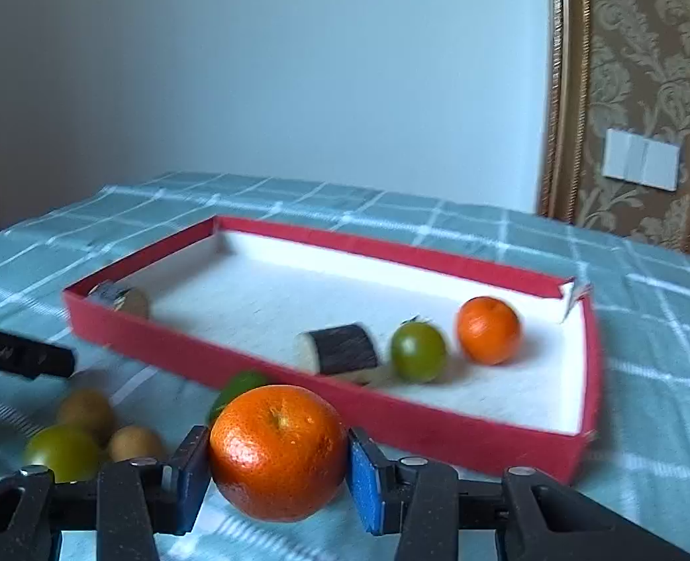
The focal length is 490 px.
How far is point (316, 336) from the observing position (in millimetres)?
247

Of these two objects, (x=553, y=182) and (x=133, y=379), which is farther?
(x=553, y=182)

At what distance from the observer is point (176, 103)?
92.4cm

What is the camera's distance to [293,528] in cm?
18.0

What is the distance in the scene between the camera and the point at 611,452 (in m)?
0.230

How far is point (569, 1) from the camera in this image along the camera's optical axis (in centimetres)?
71.6

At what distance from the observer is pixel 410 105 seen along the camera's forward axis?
0.894 m

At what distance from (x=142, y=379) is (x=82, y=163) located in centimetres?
91.1

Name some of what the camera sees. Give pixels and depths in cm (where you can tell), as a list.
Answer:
- green round fruit [419,350]: 27.1 cm
- large orange [278,452]: 11.1 cm
- small orange [489,330]: 29.0 cm
- green cut fruit [240,389]
- red tray [442,433]: 21.2 cm

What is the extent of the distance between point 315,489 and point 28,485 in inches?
2.65

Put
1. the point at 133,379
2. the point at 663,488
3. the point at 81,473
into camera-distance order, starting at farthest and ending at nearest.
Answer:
the point at 133,379 > the point at 663,488 > the point at 81,473

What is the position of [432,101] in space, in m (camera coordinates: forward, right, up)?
(0.888, 0.172, 0.337)

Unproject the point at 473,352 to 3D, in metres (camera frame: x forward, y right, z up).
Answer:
(0.295, 0.080, -0.042)

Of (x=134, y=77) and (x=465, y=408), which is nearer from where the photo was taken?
(x=465, y=408)

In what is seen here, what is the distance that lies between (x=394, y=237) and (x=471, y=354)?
25.2cm

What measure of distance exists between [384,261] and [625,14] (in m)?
0.768

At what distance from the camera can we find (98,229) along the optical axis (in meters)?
0.514

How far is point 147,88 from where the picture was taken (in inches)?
35.93
